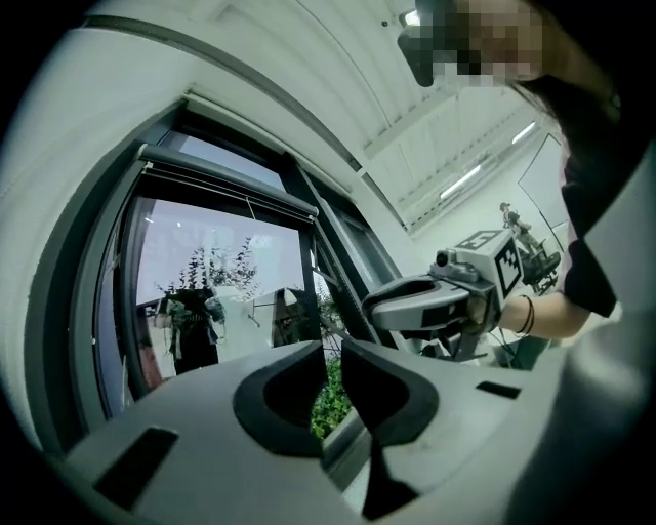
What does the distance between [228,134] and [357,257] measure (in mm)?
1085

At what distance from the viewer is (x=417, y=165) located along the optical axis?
6.811 ft

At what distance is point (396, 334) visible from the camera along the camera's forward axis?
0.530m

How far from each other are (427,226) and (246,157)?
4.100 m

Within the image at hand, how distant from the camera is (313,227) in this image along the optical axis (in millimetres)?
695

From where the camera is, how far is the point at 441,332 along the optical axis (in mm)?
148

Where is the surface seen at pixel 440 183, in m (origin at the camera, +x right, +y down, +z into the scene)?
(2.100, -1.540, 2.398)

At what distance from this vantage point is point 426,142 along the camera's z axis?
5.500 feet

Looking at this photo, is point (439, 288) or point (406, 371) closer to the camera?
point (406, 371)

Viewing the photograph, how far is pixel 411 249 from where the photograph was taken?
1.230 m

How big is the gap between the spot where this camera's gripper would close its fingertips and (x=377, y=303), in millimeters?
62

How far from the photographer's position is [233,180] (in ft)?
1.324

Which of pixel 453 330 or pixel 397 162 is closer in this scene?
pixel 453 330

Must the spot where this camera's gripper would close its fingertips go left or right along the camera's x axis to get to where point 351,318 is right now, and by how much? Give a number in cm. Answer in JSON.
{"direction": "right", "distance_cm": 7.0}

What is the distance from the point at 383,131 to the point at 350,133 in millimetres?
458

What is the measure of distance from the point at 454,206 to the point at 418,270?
3405 mm

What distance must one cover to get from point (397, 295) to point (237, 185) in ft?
1.748

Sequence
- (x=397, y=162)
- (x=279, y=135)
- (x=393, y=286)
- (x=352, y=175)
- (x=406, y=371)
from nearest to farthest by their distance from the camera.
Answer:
(x=406, y=371) → (x=393, y=286) → (x=279, y=135) → (x=352, y=175) → (x=397, y=162)

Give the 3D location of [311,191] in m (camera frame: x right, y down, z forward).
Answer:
(-0.107, -0.399, 0.805)

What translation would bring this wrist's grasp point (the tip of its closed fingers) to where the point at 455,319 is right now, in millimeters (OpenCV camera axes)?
(124, 6, 22)

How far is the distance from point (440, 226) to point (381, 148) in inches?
118.02

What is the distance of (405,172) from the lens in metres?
2.138

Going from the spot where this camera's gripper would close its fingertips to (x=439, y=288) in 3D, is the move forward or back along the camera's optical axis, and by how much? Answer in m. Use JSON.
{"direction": "forward", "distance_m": 0.040}

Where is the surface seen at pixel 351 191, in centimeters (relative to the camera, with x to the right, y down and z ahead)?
(22.7, -79.9, 161.0)

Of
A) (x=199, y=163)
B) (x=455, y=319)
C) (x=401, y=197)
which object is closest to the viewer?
(x=455, y=319)

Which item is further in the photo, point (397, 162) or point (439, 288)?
point (397, 162)

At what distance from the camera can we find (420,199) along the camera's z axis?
264.9 centimetres
